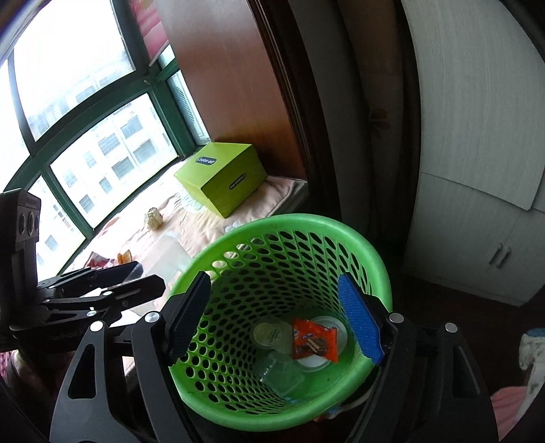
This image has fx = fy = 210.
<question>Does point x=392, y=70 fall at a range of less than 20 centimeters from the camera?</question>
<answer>no</answer>
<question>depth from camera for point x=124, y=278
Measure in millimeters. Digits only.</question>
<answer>167</answer>
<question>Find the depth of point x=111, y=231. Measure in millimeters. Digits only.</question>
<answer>619</answer>
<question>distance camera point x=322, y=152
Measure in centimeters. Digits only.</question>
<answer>41.1</answer>
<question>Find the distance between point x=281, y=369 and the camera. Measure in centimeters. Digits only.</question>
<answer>30.1</answer>
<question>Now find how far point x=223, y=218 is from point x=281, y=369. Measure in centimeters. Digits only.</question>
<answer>31.4</answer>
